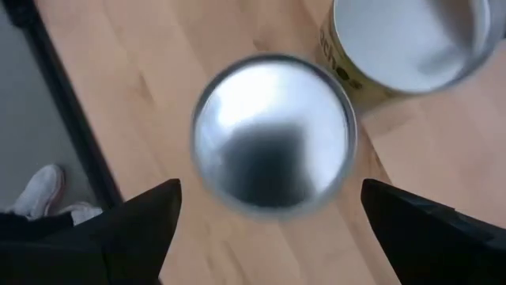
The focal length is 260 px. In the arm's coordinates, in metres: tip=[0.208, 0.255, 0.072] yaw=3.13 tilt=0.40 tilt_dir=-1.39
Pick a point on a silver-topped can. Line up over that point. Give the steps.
Silver-topped can: at (273, 131)
Where the gripper would land: (275, 188)
Gap right in the image: about -0.001 m
Gap up in the image: about 0.024 m
Image right, in the arm's axes = (cos(yaw), sin(yaw)) = (cos(3.13), sin(3.13)) = (-1.000, 0.012)
Image up, in the arm's axes = (-sin(yaw), cos(yaw)) = (-0.012, -1.000)
Move = gap right * image right + gap up * image up = -0.001 * (-1.000, 0.012) + 0.024 * (-0.012, -1.000) = (0.001, -0.024) m
Target = tip + move = (0.208, 0.255) + (0.001, -0.024) = (0.209, 0.231) m
Distance to move = sqrt(0.001^2 + (-0.024)^2) = 0.024 m
Lined up to begin with (within 0.02 m)? 0.024 >= 0.02, so no
